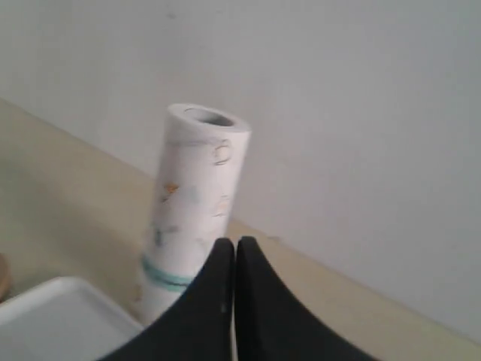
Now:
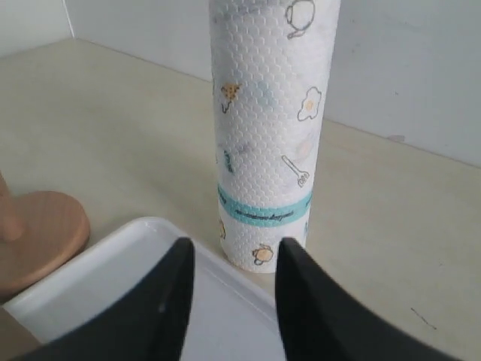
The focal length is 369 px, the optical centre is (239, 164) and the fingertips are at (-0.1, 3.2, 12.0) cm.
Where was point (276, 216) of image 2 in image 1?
[186, 284]
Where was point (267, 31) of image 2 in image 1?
[202, 158]
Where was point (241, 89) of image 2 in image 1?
[178, 189]
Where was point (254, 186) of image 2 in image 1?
[175, 259]
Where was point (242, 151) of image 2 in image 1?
[171, 231]
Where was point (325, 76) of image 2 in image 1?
[233, 190]
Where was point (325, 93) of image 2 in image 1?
[232, 200]
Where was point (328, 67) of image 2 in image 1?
[234, 185]
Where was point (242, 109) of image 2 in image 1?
[177, 202]
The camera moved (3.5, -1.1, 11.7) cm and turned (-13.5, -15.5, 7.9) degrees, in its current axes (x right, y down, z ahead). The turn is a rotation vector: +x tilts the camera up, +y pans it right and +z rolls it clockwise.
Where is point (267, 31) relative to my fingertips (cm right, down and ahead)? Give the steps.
Match in image 1: (202, 158)
Lens distortion: small
Without the rotation = (202, 158) rotated by (13.5, 15.5, -7.9) degrees = (296, 67)
Shift in y = 67 - 31 = 36 px
Pixels from centre = 67 - 164 = -97 px
Depth = (focal length * move down - pixels from centre * move ahead) / shift = (369 * (-1.1) - (-97) * 11.7) / 36 = (-405.9 - (-1134.9)) / 36 = 729 / 36 = 20.2 cm
Right of the camera = (x - centre x) * depth / focal length = (267 - 239) * 20.2 / 369 = 1.5 cm
Down from the camera = (y - centre y) * depth / focal length = (31 - 164) * 20.2 / 369 = -7.3 cm
Offset = (right, down, depth) - fingertips = (1.5, -7.3, 20.2) - (-0.1, 3.2, 12.0) = (1.6, -10.5, 8.2) cm
Between the fingers? no
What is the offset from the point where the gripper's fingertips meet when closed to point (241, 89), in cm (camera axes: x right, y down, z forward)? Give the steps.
Match in image 1: (178, 189)
Lens distortion: small
Without the rotation = (178, 189) rotated by (13.5, 15.5, -7.9) degrees = (277, 103)
Shift in x = 277 - 241 = 36 px
Pixels from centre = 277 - 239 = 38 px
Depth = (focal length * move right - pixels from centre * move ahead) / shift = (369 * 3.5 - 38 * 11.7) / 36 = (1291.5 - 444.6) / 36 = 846.9 / 36 = 23.5 cm
Right of the camera = (x - centre x) * depth / focal length = (241 - 239) * 23.5 / 369 = 0.1 cm
Down from the camera = (y - centre y) * depth / focal length = (89 - 164) * 23.5 / 369 = -4.8 cm
Offset = (right, down, depth) - fingertips = (0.1, -4.8, 23.5) - (-0.1, 3.2, 12.0) = (0.2, -8.0, 11.5) cm
Between the fingers? no
